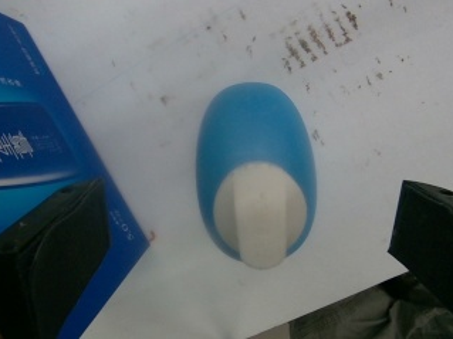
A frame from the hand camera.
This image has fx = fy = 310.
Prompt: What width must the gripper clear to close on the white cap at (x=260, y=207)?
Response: The white cap at (x=260, y=207): about 3.2 centimeters.

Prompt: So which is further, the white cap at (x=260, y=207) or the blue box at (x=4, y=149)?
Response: The blue box, I'd say.

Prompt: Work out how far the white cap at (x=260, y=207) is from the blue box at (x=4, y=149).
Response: About 17.4 centimeters apart.

